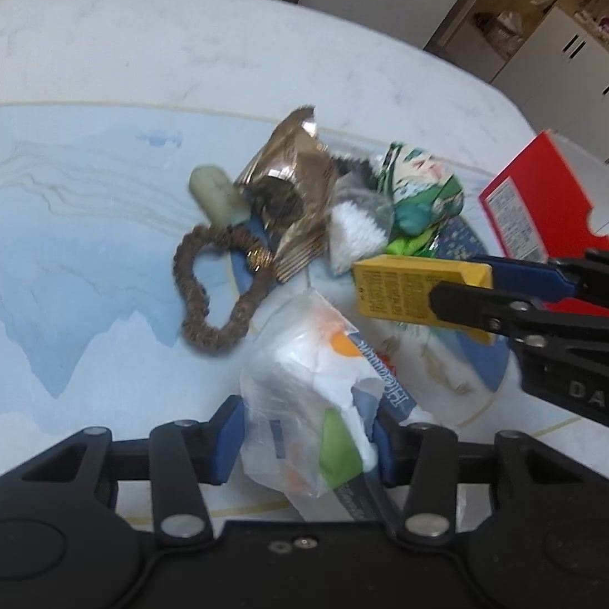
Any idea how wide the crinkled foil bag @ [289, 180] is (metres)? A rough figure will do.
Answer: 0.06 m
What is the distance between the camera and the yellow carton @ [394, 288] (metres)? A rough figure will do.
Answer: 0.21 m
